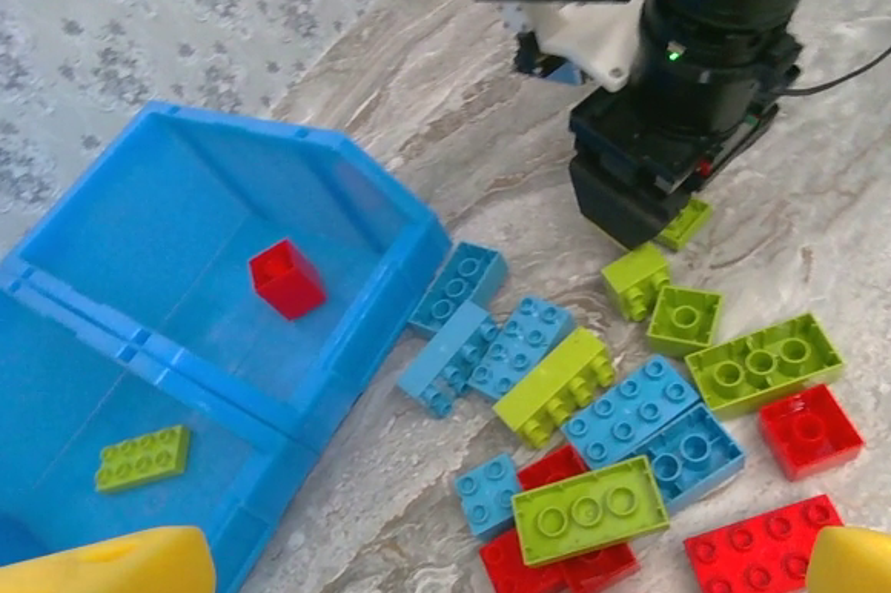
Question: After rotating this photo by 180 degrees, is the light blue lego at (538, 326) to the left or right of the green brick at (748, 372)?
(1) left
(2) right
Answer: (2)

Question: From the camera's view, which of the two is not the rightmost: the green brick at (748, 372) or the lime green lego at (595, 510)?
(1) the green brick
(2) the lime green lego
Answer: (2)

